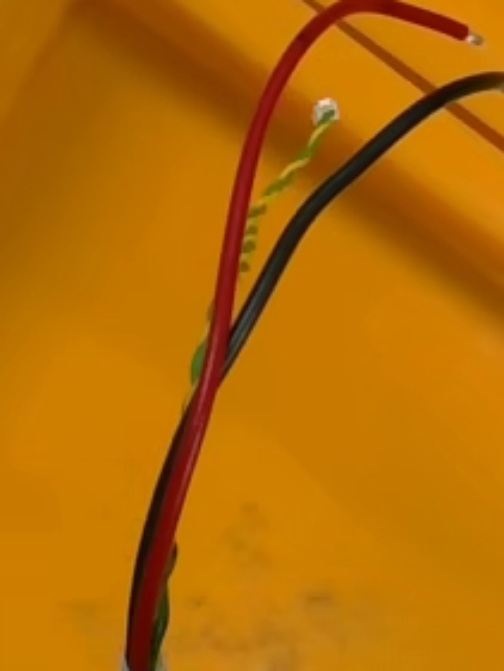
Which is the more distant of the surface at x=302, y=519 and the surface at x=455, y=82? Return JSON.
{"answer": "surface at x=302, y=519"}
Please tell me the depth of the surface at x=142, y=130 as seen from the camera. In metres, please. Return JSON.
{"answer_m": 0.263}
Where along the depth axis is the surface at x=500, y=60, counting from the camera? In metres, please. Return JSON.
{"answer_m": 0.204}
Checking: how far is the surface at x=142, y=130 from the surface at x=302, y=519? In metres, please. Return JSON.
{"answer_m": 0.127}
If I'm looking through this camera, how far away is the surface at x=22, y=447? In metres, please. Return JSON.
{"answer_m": 0.282}
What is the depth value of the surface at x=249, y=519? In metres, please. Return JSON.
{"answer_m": 0.292}
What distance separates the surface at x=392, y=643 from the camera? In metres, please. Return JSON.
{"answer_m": 0.306}
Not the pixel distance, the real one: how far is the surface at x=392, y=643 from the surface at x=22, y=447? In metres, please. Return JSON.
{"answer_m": 0.134}
